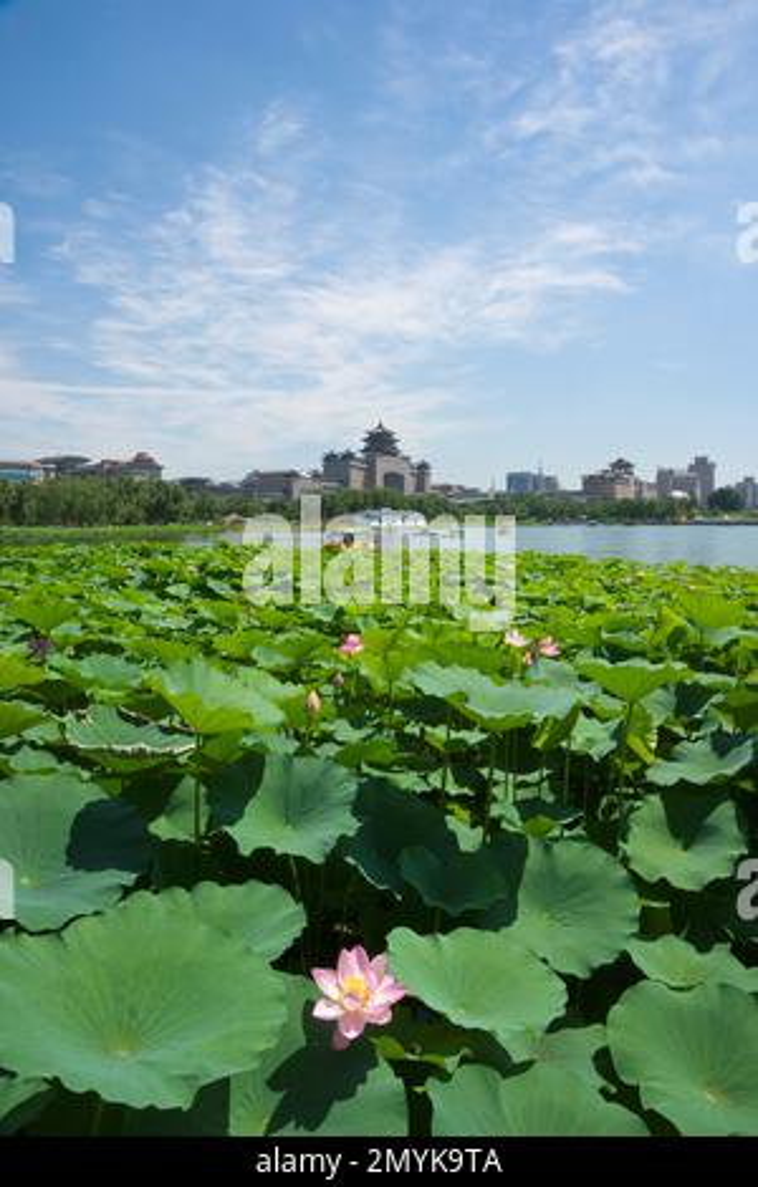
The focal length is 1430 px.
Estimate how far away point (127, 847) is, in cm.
311.5
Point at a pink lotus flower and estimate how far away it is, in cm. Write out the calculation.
Location: (354, 993)
Opposite edges: (332, 1044), (375, 958)
Apparent size = sqrt((375 - 332)^2 + (1044 - 958)^2) = 96 px
Real size ≈ 20.0 cm
Depth = focal length * real size / apparent size = 1430 * 20.0 / 96 = 297.9 cm
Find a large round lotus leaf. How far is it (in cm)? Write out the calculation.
Location: (526, 1107)
Opposite edges: (433, 1099), (640, 1120)
Apparent size = sqrt((640 - 433)^2 + (1120 - 1099)^2) = 208 px
Real size ≈ 42.7 cm
Depth = focal length * real size / apparent size = 1430 * 42.7 / 208 = 293.6 cm
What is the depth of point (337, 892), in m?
3.19
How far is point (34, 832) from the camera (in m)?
3.12
